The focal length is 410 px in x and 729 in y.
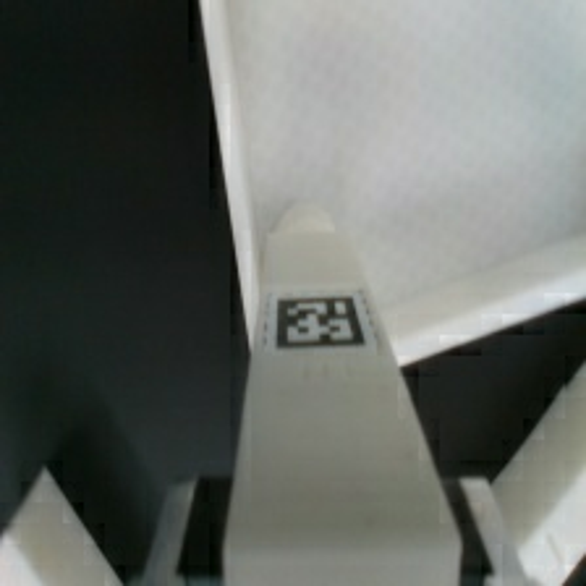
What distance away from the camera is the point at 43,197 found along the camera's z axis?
181mm

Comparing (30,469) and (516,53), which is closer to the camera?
(516,53)

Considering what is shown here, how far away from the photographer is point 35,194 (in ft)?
0.594

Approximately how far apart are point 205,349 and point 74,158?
0.073 metres

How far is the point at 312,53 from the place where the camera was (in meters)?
0.176

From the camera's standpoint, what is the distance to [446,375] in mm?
200

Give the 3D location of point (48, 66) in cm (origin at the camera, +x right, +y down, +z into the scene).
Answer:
(-10.4, -5.2, 17.4)

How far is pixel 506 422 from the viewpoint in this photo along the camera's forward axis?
0.205m

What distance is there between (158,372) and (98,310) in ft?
0.102

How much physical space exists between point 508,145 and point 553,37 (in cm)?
3.0

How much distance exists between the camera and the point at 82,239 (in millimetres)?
185

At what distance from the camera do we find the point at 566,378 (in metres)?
0.202

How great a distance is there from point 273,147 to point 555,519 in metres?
0.155

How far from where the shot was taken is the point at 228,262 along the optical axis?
0.618 ft

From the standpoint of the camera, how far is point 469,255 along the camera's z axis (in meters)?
0.191

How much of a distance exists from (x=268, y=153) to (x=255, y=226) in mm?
19

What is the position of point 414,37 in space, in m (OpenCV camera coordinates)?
(0.050, -0.060, 0.176)

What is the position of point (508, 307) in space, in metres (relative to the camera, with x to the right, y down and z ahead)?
(0.087, 0.004, 0.171)

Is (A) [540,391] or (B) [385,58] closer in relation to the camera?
(B) [385,58]

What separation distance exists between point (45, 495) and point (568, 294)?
23.7 cm
